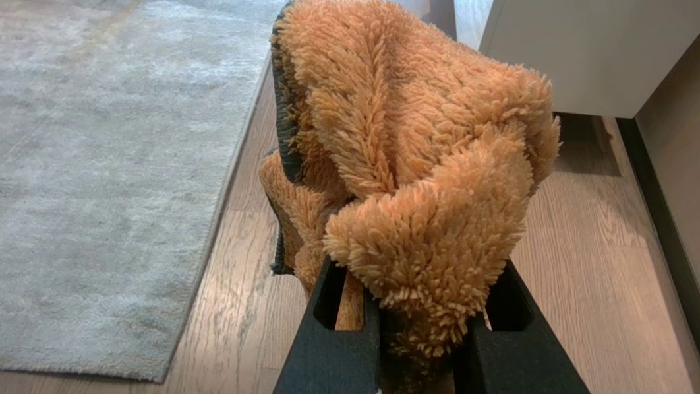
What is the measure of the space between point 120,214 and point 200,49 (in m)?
0.527

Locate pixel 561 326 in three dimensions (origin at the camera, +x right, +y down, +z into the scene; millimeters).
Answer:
(395, 241, 754)

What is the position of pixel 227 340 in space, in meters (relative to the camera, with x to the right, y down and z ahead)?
(-0.211, 0.246, 0.721)

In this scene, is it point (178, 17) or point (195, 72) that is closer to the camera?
point (195, 72)

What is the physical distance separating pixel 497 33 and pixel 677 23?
33.0cm

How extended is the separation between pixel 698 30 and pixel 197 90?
1080mm

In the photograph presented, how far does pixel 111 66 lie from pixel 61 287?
60.3 centimetres

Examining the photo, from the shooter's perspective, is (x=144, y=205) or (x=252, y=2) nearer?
(x=144, y=205)

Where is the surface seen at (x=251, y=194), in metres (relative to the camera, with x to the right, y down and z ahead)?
(-0.209, -0.007, 0.898)

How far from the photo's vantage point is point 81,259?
0.793 meters

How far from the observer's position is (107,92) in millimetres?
1045

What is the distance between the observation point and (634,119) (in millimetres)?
976

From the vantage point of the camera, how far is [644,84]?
84.7 centimetres

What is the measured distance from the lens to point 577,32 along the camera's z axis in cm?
77.0

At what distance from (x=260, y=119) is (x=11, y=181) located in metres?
0.521

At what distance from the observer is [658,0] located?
2.337ft

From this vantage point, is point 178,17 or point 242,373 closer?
point 242,373

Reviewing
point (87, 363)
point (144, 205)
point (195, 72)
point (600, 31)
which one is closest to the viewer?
point (87, 363)

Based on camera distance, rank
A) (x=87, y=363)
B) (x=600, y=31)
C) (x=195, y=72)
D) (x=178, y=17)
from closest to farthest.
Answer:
(x=87, y=363) < (x=600, y=31) < (x=195, y=72) < (x=178, y=17)

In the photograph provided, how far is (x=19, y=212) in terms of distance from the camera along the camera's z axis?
84.6 cm

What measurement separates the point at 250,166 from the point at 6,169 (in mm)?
497

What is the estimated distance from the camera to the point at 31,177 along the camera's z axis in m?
0.894

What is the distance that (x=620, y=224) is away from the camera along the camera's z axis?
0.899m
